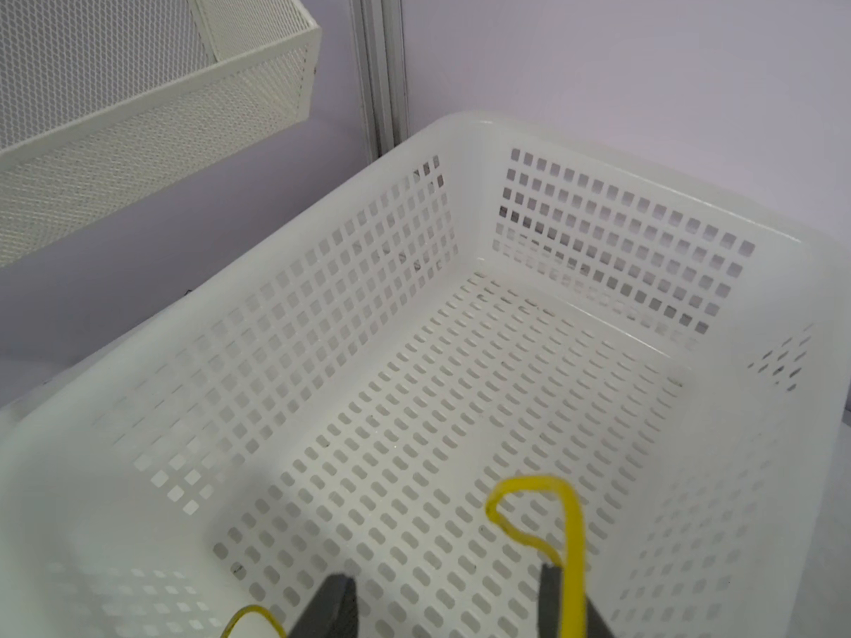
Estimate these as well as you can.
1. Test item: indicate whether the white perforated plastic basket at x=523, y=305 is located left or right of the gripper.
right
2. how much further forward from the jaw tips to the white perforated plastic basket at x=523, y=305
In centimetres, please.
26.3
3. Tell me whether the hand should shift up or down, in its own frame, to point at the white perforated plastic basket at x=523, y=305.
down
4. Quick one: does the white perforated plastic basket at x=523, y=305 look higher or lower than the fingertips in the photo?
higher
